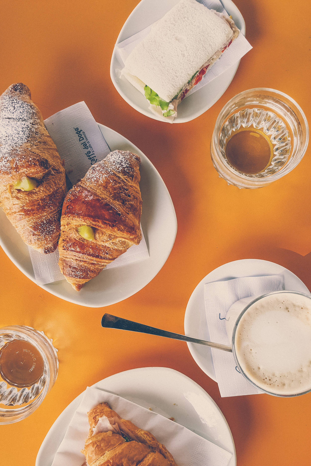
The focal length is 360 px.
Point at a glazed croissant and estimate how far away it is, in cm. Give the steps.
Location: (100, 217)
Endpoints: (72, 286), (128, 152)
Span in pixels = √((128 - 72)² + (286 - 152)²) = 145 px
True span ≈ 12.8 cm
Depth = focal length × true span / span in pixels = 360 × 12.8 / 145 = 31.8 cm
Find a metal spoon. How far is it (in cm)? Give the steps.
Location: (154, 331)
Endpoints: (101, 318), (231, 348)
Span in pixels = √((231 - 101)² + (348 - 318)²) = 133 px
True span ≈ 12.1 cm
Depth = focal length × true span / span in pixels = 360 × 12.1 / 133 = 32.8 cm
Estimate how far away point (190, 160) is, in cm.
36.4
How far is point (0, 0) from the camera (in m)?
0.365
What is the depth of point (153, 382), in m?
0.342
